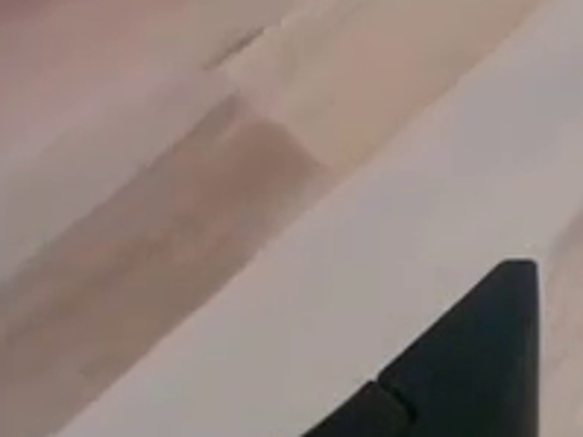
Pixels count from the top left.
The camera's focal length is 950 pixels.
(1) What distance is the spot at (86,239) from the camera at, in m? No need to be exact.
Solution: 0.19 m
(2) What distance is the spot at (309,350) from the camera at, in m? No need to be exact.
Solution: 0.18 m
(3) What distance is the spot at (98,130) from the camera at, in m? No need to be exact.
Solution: 0.20 m
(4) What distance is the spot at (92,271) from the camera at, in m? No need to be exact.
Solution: 0.19 m
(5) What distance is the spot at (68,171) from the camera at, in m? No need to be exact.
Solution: 0.20 m
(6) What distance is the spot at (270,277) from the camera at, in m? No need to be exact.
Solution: 0.19 m
